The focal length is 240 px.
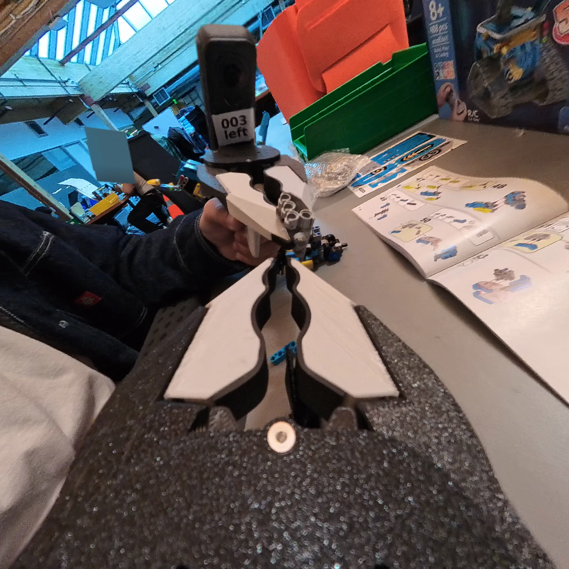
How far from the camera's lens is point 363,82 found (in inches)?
22.97

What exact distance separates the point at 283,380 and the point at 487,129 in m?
0.455

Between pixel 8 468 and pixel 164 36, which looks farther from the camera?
pixel 164 36

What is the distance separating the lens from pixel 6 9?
3.147 m

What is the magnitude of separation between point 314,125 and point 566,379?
1.589 feet

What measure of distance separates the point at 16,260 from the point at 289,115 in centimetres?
83.1

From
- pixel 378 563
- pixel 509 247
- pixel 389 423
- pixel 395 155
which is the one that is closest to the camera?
pixel 378 563

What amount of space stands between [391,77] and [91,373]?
2.165ft

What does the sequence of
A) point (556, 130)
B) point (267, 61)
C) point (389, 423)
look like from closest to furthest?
point (389, 423) → point (556, 130) → point (267, 61)

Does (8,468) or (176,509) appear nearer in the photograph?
(176,509)

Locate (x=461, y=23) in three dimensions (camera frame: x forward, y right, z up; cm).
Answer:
(31.2, 23.1, 34.0)

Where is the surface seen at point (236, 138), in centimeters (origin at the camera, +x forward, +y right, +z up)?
(23.8, -4.8, 14.6)

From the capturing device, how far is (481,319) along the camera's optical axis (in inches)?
6.77

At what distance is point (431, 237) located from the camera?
0.236m

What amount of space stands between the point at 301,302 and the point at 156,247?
1.104 feet

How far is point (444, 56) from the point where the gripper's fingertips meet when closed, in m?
0.461

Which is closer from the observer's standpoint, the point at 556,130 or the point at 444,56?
the point at 556,130

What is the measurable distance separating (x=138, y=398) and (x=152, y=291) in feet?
1.179

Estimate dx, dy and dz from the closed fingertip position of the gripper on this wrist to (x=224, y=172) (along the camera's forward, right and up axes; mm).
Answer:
(52, -50, 81)

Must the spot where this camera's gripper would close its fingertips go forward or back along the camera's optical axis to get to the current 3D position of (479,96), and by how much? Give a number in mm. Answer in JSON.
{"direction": "forward", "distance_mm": 192}

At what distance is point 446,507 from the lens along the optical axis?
1.65 inches

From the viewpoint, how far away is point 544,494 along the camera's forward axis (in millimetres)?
116

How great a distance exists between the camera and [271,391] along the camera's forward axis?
222 millimetres

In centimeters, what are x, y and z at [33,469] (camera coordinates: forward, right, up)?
(22.8, -23.9, -17.6)

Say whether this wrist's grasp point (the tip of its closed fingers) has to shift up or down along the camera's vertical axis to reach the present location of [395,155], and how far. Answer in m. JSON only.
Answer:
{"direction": "up", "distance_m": 0.216}

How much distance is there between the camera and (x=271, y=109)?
262.0 centimetres

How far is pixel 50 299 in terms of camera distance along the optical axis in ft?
1.029
